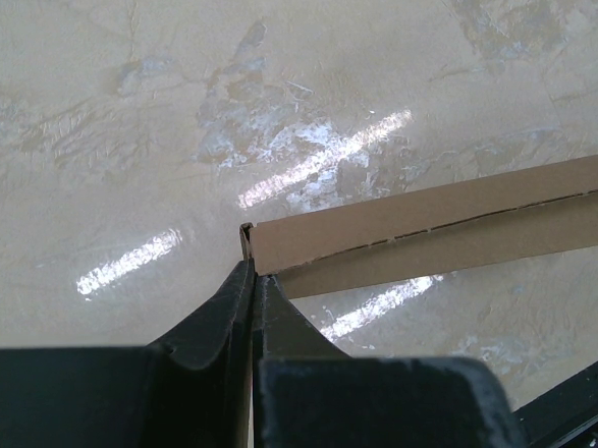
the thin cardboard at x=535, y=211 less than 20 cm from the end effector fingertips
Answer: Yes
